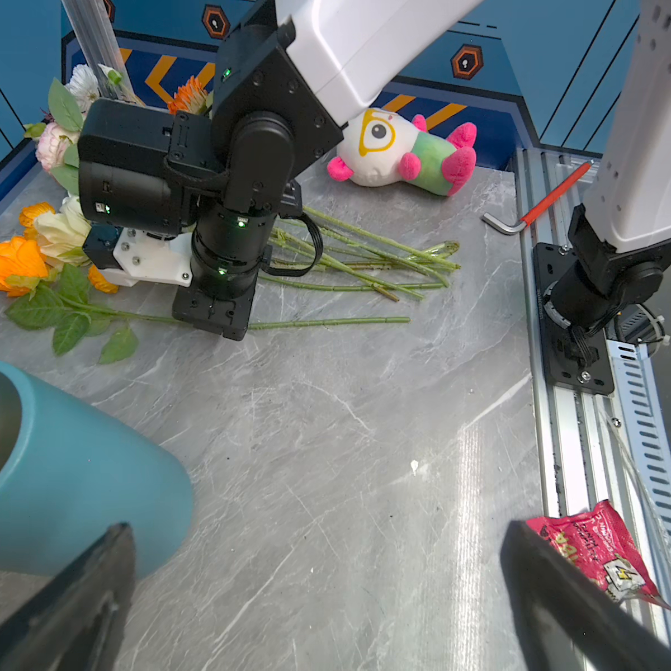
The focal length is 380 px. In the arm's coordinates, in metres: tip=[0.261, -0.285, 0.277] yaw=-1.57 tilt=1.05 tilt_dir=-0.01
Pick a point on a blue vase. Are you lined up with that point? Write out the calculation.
Blue vase: at (37, 476)
Where the gripper would land if lowered vertically: (310, 579)
Offset right in the image ~ -0.116 m
Offset up in the image ~ 0.030 m
Image right, in the arm's axes = (cos(yaw), sin(yaw)) = (cos(-1.57), sin(-1.57)) = (0.001, -1.000)
Image up, in the arm's axes = (-sin(yaw), cos(yaw)) = (1.000, 0.001)
Move = offset right * image right + offset up * image up = -0.116 * (0.001, -1.000) + 0.030 * (1.000, 0.001) = (0.030, 0.116) m
Target = tip + move = (0.261, -0.285) + (0.030, 0.116) = (0.291, -0.169) m
Distance to move = sqrt(0.030**2 + 0.116**2) = 0.120 m
Lined up (within 0.02 m)? 0.120 >= 0.02, so no
